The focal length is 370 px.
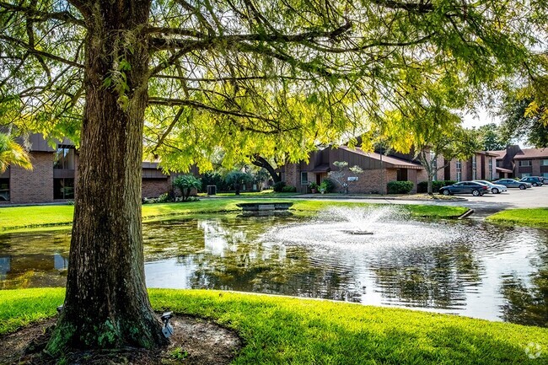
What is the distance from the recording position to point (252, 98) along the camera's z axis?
514cm

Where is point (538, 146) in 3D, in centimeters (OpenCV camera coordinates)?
(1628, -223, 2288)

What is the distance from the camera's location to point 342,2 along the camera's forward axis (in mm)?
4859

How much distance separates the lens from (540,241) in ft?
43.1

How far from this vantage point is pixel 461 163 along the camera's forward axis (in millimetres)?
49000

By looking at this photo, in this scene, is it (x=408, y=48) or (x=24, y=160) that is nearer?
(x=408, y=48)

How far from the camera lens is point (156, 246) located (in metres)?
13.1

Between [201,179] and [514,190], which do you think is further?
[201,179]

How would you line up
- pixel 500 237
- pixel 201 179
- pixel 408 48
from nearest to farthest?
pixel 408 48, pixel 500 237, pixel 201 179

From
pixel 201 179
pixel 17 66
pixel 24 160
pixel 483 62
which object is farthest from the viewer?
pixel 201 179

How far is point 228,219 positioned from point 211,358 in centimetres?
1883

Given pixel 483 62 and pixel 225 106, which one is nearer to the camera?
pixel 483 62

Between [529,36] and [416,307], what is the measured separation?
459cm

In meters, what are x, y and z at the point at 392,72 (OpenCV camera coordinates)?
(1.28, -1.19, 4.00)

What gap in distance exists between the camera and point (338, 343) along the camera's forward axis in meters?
4.02

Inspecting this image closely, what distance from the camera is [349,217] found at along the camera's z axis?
871 inches

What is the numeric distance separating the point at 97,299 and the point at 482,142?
38526 millimetres

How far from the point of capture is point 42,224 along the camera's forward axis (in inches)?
774

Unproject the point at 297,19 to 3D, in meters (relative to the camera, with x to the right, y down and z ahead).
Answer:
(0.31, -2.19, 5.00)

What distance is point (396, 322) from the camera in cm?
485

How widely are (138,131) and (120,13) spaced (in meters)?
1.22

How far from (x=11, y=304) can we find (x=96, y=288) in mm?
2937

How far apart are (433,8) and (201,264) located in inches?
340
